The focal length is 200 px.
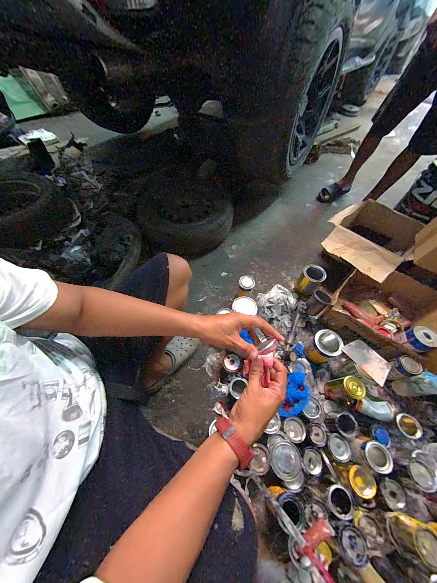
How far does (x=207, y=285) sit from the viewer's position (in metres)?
1.063

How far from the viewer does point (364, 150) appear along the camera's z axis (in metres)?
1.188

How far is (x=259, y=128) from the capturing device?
1.003 meters

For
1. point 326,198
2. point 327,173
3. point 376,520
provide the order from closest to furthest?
point 376,520, point 326,198, point 327,173

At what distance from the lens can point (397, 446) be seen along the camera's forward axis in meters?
0.696

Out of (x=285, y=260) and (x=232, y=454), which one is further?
(x=285, y=260)

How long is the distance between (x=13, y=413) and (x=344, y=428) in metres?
0.853

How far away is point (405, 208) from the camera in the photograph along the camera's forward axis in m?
1.199

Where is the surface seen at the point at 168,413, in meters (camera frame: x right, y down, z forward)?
(-0.187, 0.453, 0.738)

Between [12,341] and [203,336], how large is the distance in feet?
0.870

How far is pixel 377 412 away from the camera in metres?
0.692

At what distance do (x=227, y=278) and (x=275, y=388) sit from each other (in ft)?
2.531

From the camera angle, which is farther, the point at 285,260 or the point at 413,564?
the point at 285,260

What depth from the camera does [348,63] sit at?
63.55 inches

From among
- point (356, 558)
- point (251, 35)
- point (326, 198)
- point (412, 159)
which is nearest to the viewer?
point (356, 558)

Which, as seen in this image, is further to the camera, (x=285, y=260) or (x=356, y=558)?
(x=285, y=260)

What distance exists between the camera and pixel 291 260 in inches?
46.09

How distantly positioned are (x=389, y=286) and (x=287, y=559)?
42.60 inches

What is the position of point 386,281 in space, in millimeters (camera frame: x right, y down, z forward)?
(815, -50, 961)

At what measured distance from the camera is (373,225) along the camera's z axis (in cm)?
117.4

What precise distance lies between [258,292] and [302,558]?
85.5cm

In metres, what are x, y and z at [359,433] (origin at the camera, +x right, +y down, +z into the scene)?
(0.482, 0.483, 0.676)

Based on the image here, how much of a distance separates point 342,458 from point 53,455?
0.775m
